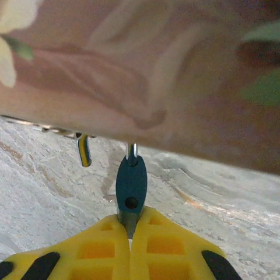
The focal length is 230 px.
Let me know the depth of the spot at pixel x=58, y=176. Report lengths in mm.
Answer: ~160mm.
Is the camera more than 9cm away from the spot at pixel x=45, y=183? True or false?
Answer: True.
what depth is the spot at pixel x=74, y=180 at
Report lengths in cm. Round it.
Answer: ~15cm.
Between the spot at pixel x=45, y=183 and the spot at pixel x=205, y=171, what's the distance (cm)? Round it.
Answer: ~12cm.
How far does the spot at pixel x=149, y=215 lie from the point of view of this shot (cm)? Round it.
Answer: ~9cm.
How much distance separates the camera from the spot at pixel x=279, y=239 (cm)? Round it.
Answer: ~11cm.
